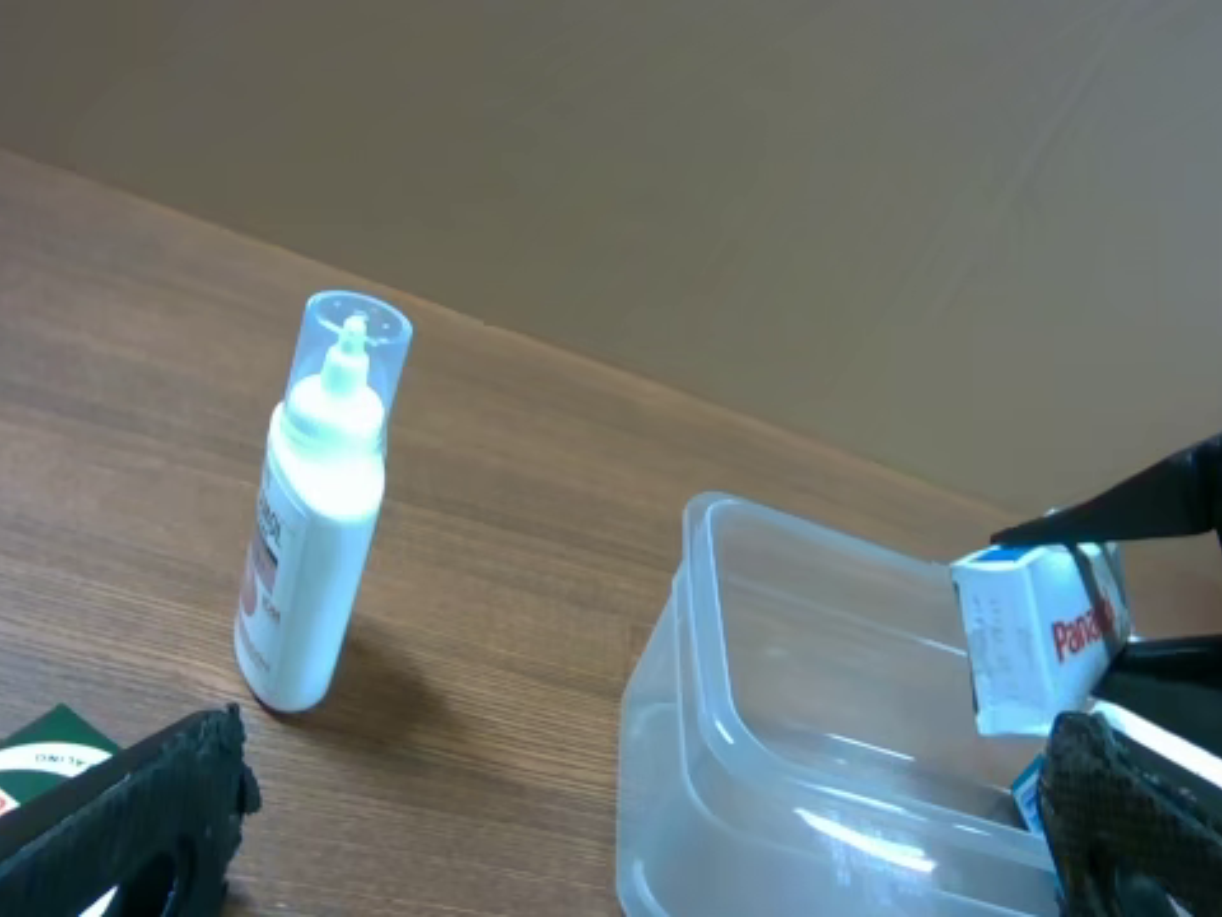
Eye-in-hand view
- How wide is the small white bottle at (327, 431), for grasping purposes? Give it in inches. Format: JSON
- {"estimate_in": 1.4}
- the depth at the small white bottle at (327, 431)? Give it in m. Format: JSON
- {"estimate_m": 0.237}
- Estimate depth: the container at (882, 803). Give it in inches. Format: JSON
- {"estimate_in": 8.5}
